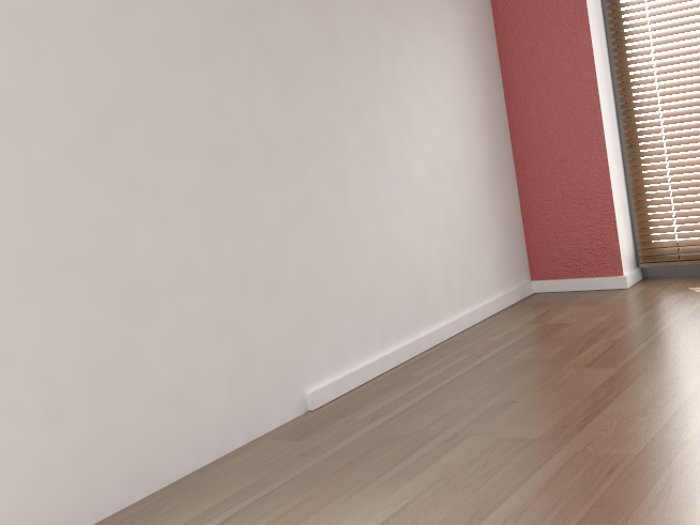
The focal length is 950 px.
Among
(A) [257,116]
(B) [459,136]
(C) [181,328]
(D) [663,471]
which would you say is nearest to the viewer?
(D) [663,471]

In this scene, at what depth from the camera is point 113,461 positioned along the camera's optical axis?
105 inches

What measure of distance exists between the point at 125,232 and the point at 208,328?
0.43m

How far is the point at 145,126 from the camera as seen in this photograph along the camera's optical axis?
2.82 meters

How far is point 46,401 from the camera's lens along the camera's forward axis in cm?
251

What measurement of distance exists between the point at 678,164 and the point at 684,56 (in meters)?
0.52

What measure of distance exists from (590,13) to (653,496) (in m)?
2.92

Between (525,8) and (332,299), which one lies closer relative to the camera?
(332,299)

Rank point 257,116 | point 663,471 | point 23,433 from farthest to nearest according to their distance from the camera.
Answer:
1. point 257,116
2. point 23,433
3. point 663,471

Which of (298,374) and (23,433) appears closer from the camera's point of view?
(23,433)

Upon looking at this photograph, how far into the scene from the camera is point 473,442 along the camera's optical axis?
2717mm

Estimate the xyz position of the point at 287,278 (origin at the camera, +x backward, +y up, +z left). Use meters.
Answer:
(-3.30, -0.05, 0.21)

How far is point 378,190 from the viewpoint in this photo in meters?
3.78

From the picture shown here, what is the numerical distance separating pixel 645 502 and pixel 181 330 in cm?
144

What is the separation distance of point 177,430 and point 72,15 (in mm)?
1216

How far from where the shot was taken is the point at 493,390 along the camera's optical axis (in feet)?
10.5

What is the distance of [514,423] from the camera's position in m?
2.81

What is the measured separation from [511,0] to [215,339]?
100 inches

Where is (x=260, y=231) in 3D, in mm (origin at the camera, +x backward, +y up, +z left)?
(-3200, 105, 297)

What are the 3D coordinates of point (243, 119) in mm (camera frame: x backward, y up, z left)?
(-3160, 476, 352)

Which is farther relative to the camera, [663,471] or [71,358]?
[71,358]

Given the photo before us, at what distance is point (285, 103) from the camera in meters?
3.34

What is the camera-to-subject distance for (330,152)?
11.6ft
